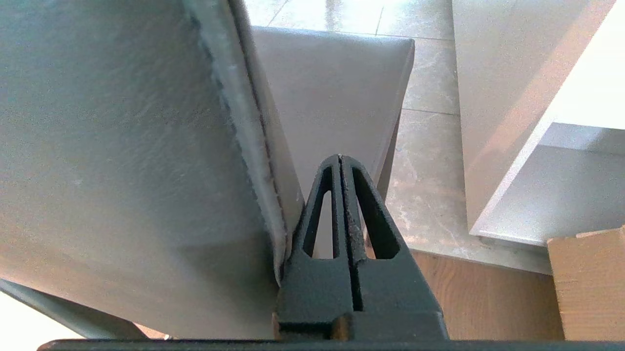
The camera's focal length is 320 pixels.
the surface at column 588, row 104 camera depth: 17.8 in.
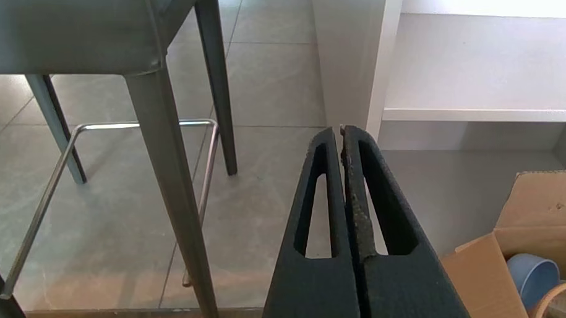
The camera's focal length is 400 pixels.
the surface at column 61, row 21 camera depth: 15.7 in.
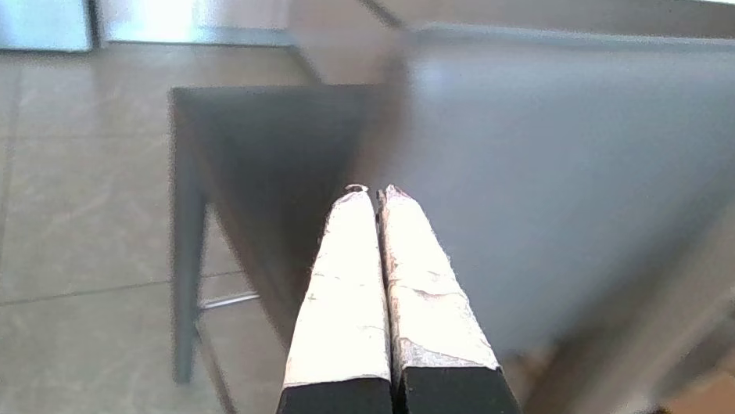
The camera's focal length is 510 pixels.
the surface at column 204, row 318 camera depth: 40.1 in.
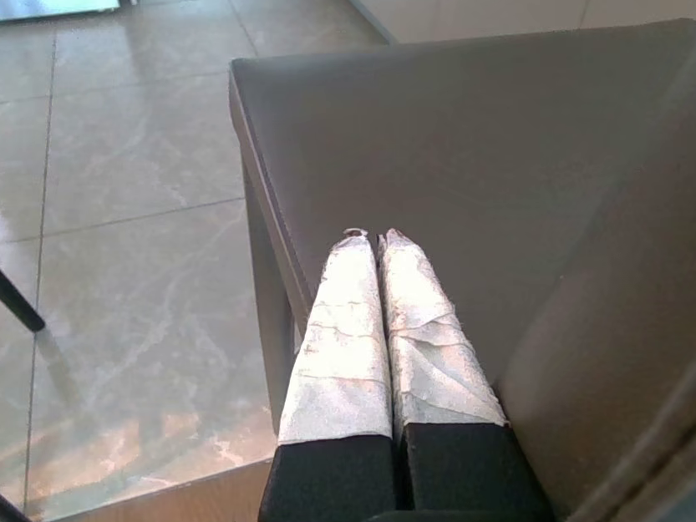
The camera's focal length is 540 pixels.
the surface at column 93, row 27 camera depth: 70.8 in.
